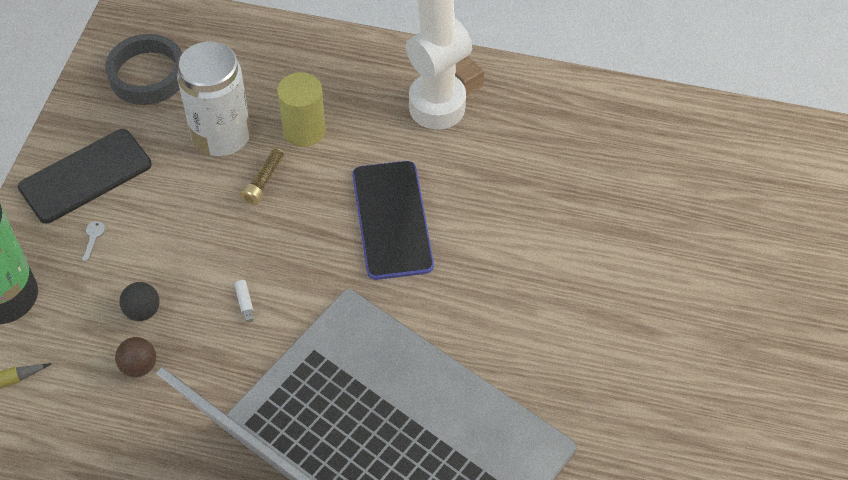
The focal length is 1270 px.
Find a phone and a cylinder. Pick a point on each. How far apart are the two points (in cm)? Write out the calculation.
Phone: at (392, 220), depth ≈ 146.5 cm
Cylinder: at (301, 109), depth ≈ 147.6 cm
Difference in the image plane ≈ 16.7 cm
Depth difference = 147.6 − 146.5 = 1.1 cm
Distance = √(difference in the image plane² + depth difference²) = √(16.7² + 1.1²) = 16.7 cm
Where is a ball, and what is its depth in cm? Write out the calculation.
Location: (139, 301)
Edge pixels: (125, 315), (153, 287)
Size in the image = √((153 − 125)² + (315 − 287)²) = 40 px
Physical size ≈ 4.2 cm
Depth = focal length × physical size / size in the image = 1270 × 4.2 / 40 = 133.3 cm
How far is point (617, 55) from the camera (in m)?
2.608
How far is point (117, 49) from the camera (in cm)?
158.5
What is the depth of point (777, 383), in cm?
136.3
